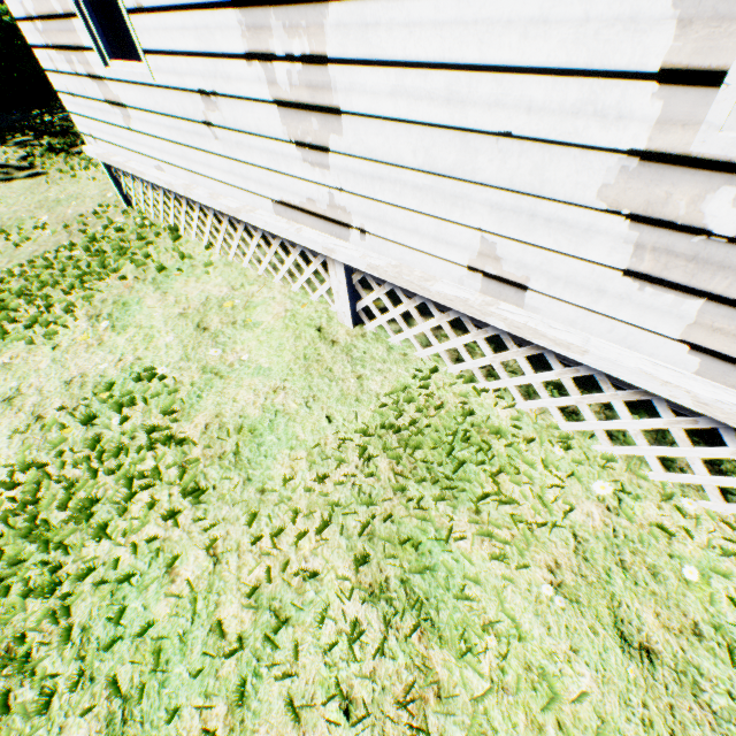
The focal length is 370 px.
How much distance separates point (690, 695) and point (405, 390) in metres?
2.18

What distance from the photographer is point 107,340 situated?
371cm

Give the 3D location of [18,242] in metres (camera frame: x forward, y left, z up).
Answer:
(5.47, 5.19, 1.87)

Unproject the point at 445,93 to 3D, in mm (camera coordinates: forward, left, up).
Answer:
(1704, -359, 1270)

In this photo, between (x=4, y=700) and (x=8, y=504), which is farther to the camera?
(x=8, y=504)

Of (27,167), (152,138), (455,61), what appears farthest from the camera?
(27,167)

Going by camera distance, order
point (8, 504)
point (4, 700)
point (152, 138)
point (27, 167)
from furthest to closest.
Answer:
point (27, 167) → point (152, 138) → point (8, 504) → point (4, 700)

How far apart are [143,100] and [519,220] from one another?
389 cm

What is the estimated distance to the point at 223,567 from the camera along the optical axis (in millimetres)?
2193

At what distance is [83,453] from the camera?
2.83 m

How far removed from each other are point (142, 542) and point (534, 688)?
7.64 feet

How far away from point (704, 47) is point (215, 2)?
8.58 feet

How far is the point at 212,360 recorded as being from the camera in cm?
341

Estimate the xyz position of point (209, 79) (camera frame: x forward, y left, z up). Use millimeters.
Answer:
(2744, 1179, 2148)

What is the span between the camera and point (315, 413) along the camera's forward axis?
2877 mm

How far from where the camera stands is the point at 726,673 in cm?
172

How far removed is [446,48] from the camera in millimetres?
1592

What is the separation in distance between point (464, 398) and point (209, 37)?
309 cm

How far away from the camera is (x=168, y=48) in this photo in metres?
2.85

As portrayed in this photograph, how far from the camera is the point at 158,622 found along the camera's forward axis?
205 centimetres

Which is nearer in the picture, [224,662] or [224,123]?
[224,662]

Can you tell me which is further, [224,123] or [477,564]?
[224,123]

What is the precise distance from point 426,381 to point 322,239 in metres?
1.38
